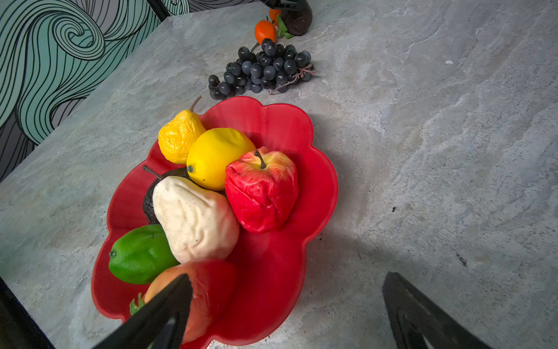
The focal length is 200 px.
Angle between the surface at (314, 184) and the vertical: 46 degrees
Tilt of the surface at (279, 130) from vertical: 42 degrees
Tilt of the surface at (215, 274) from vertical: 13 degrees
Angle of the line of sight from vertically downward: 35 degrees
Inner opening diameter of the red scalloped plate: 0.236 meters
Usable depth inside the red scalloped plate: 0.048 meters
